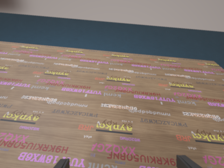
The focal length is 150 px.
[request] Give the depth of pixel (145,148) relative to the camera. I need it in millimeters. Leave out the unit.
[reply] 219
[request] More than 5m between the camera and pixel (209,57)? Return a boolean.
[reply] false
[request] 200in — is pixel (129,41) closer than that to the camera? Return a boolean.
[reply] true
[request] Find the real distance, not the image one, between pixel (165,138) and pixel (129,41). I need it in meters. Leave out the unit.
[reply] 2.717
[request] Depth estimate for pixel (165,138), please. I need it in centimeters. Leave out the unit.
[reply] 23.6
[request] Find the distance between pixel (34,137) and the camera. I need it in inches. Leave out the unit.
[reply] 8.7
